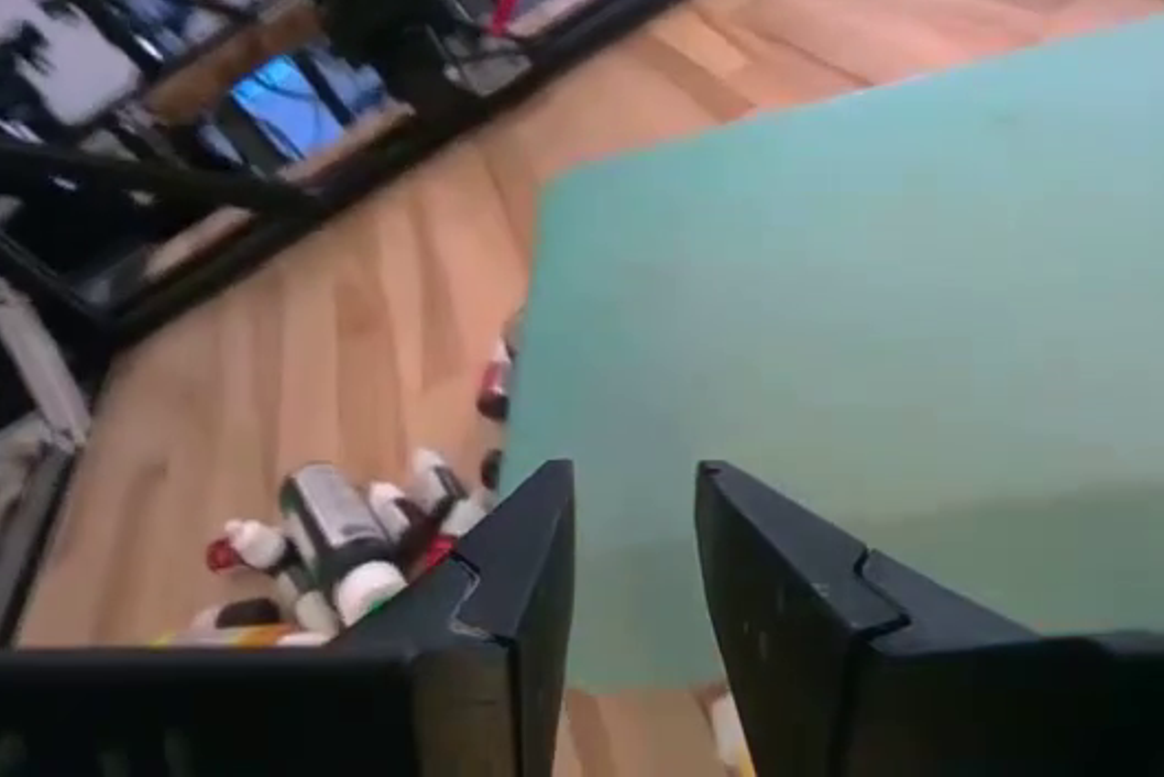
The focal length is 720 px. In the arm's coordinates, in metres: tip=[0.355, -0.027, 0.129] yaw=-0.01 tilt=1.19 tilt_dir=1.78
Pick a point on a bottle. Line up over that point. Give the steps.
Bottle: at (337, 535)
Going straight down, the gripper lands at: (858, 762)
Offset right in the picture ≈ -0.184 m
Offset up in the picture ≈ 0.103 m
Picture right, in the arm's axes = (cos(yaw), sin(yaw)) = (cos(-0.01), sin(-0.01)) = (1.000, -0.010)
Picture up, in the arm's axes = (-sin(yaw), cos(yaw)) = (0.010, 1.000)
Move = offset right × picture right + offset up × picture up = -0.184 × (1.000, -0.010) + 0.103 × (0.010, 1.000) = (-0.183, 0.105) m
Target = tip + move = (0.355, -0.027) + (-0.183, 0.105) = (0.172, 0.078) m
Length of the move = √((-0.183)² + 0.105²) = 0.211 m
Already lined up (within 0.02 m)? 0.211 ≥ 0.02, so no
